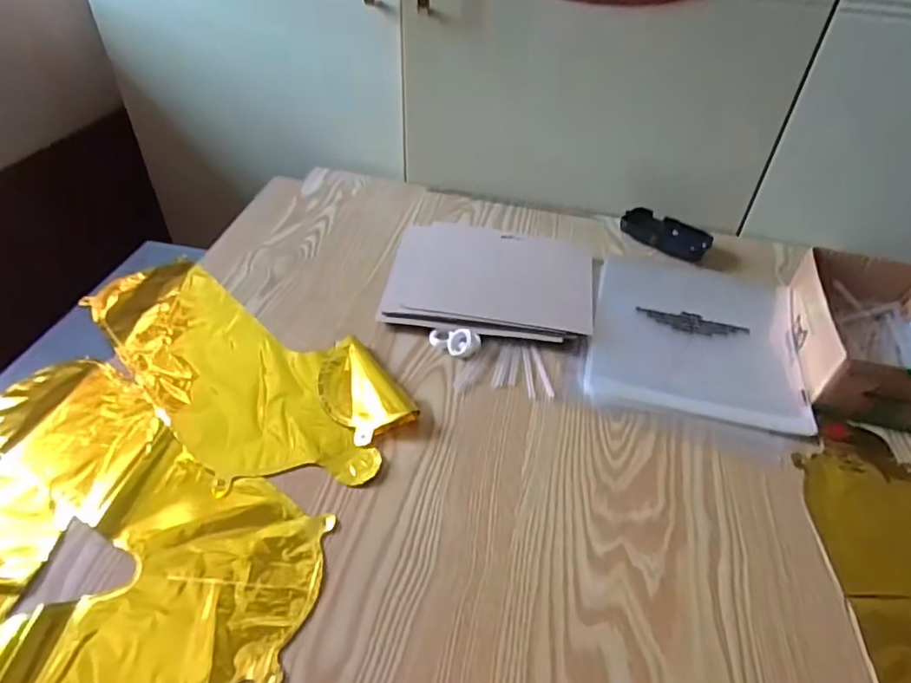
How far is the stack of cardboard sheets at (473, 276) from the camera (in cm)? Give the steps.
Endpoints: (391, 269), (592, 294)
Real size ≈ 22.4 cm
Size in the image = √((592 - 391)² + (294 - 269)²) = 203 px
Focal length ≈ 580 px
Distance from the camera = focal length × real size / size in the image = 580 × 22.4 / 203 = 64.0 cm
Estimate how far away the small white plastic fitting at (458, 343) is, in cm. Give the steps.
Endpoints: (429, 342), (481, 342)
Real size ≈ 5.2 cm
Size in the image = 481 - 429 = 52 px
Distance from the camera = focal length × real size / size in the image = 580 × 5.2 / 52 = 58.0 cm
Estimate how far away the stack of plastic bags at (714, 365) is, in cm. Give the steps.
Endpoints: (582, 378), (815, 420)
Real size ≈ 25.2 cm
Size in the image = √((815 - 582)² + (420 - 378)²) = 237 px
Distance from the camera = focal length × real size / size in the image = 580 × 25.2 / 237 = 61.7 cm
